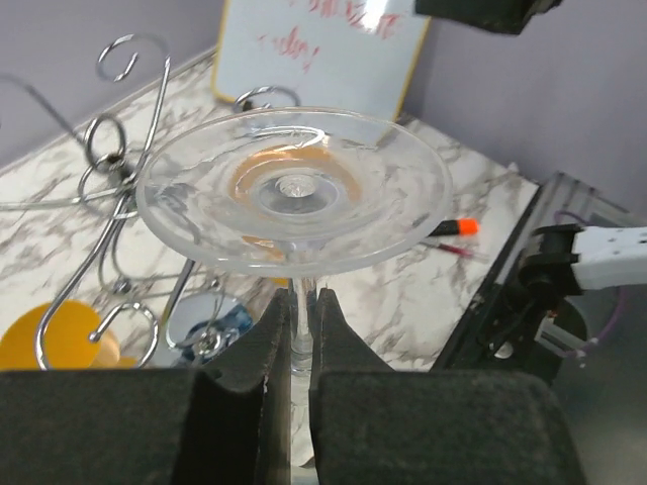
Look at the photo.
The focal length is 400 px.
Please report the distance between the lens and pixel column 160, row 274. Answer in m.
roughly 0.564 m
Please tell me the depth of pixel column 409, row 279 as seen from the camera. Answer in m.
roughly 0.599 m
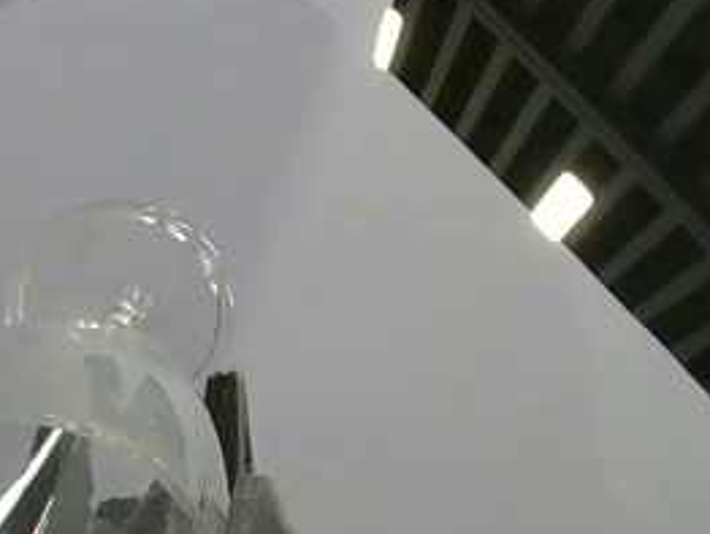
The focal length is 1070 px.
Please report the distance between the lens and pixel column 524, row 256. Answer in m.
roughly 0.800 m
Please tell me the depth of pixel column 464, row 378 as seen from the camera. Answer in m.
roughly 0.768 m
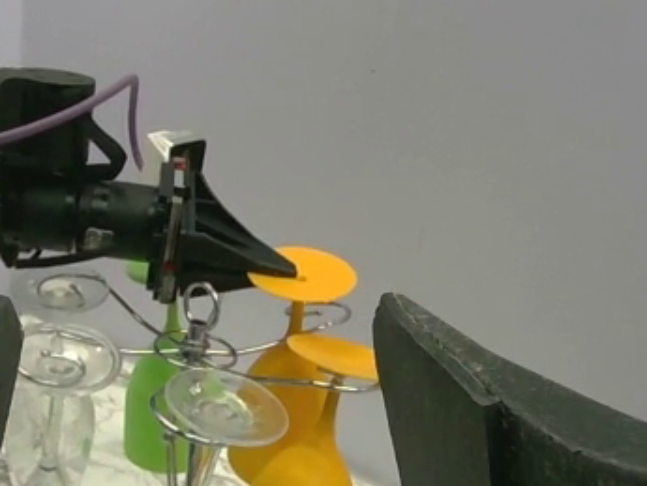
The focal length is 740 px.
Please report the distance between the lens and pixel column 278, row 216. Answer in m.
roughly 0.923 m
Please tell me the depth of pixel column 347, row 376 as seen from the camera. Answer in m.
roughly 0.447 m
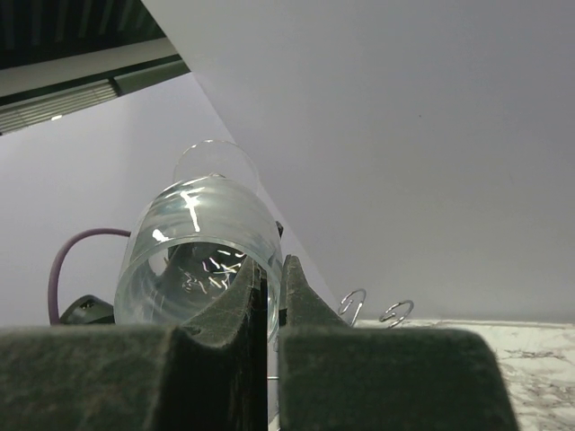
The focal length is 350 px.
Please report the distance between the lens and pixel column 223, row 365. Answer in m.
roughly 0.046 m
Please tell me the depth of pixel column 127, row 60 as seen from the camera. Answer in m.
roughly 2.796 m
